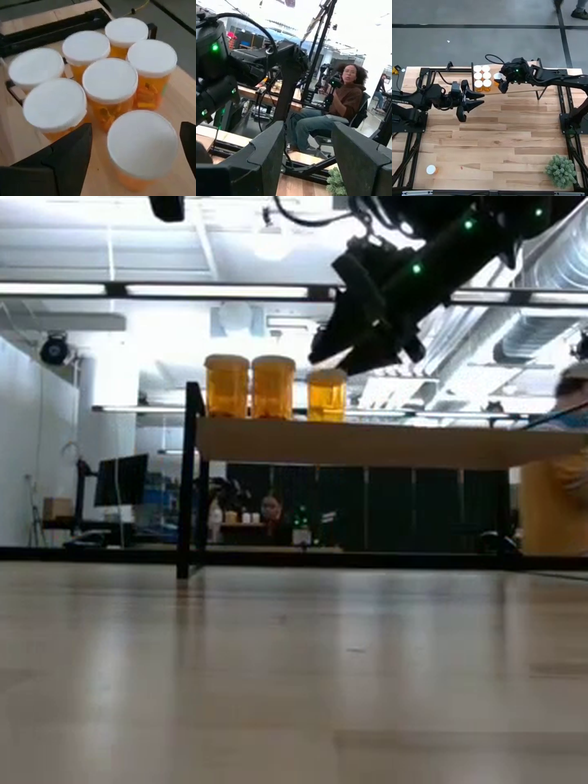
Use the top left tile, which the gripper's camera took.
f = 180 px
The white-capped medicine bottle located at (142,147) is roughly 4.5 centimeters across.
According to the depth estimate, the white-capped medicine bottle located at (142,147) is 10.9 centimeters from the camera.
